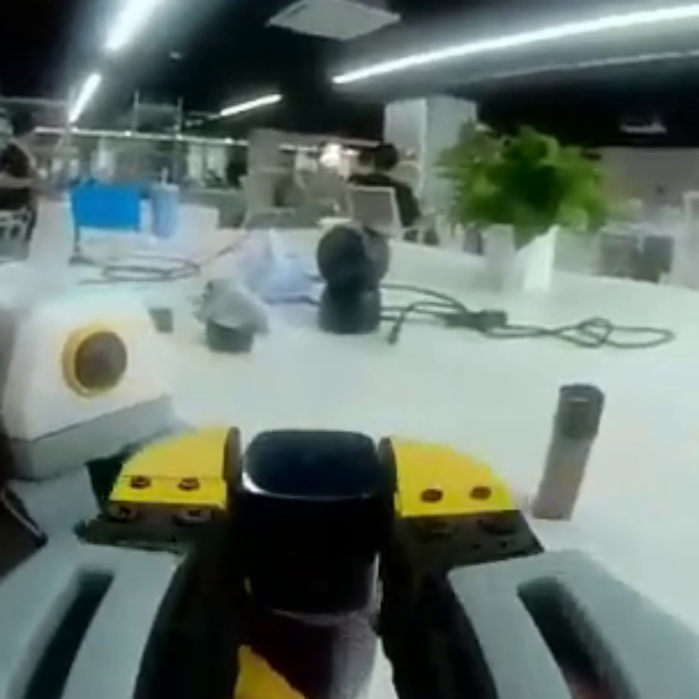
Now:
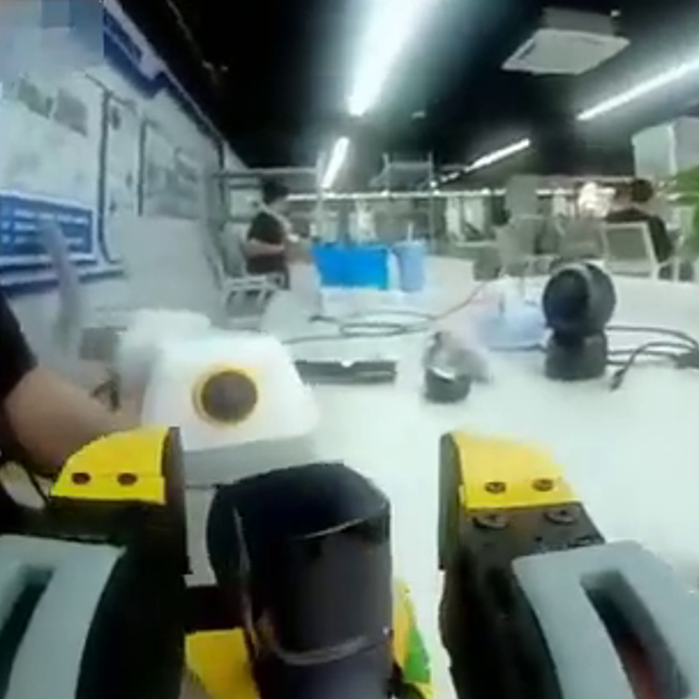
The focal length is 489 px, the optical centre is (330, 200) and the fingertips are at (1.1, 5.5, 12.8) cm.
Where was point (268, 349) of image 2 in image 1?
[132, 306]
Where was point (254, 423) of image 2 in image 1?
[125, 388]
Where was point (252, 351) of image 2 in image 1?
[119, 310]
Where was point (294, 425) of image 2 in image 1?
[162, 392]
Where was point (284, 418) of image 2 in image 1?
[152, 382]
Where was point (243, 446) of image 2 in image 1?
[118, 422]
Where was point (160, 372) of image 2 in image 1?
[27, 335]
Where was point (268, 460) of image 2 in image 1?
[134, 427]
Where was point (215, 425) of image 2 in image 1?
[85, 393]
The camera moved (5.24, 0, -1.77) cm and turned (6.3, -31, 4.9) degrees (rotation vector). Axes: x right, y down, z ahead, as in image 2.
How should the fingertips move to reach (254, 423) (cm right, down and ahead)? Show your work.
Same point in image 1: (125, 388)
Lens distortion: too large to triangulate
Depth by eye ≈ 18.3 cm
Right of the camera ≈ -3.1 cm
Down from the camera ≈ 9.1 cm
From the fingertips = (right, down, depth) − fingertips = (-3.1, 9.1, 18.3) − (1.1, 5.5, 12.8) = (-4.2, 3.6, 5.5) cm
Between the fingers? no
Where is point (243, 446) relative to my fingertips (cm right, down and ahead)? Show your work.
Same point in image 1: (118, 422)
Lens distortion: too large to triangulate
Depth by eye ≈ 18.0 cm
Right of the camera ≈ -3.6 cm
Down from the camera ≈ 10.1 cm
From the fingertips = (right, down, depth) − fingertips = (-3.6, 10.1, 18.0) − (1.1, 5.5, 12.8) = (-4.7, 4.6, 5.2) cm
Between the fingers? no
